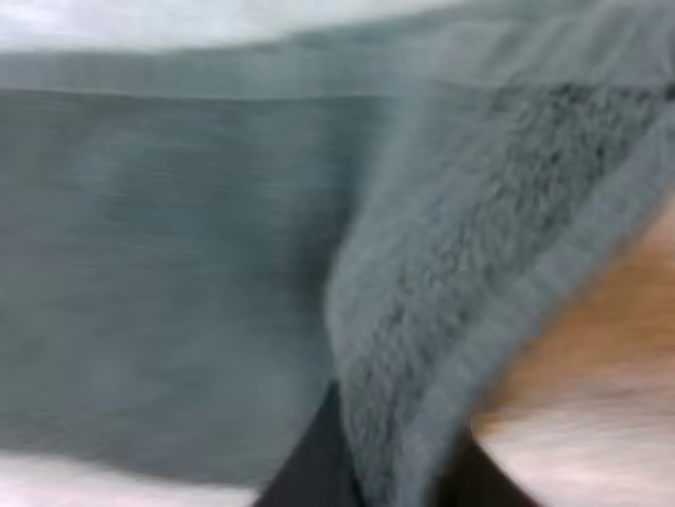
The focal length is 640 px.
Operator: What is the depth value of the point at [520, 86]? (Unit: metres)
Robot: 0.142 m
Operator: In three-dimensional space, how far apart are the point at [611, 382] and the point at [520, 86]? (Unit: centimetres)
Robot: 7.2 cm
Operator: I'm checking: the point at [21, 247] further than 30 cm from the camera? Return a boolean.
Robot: False
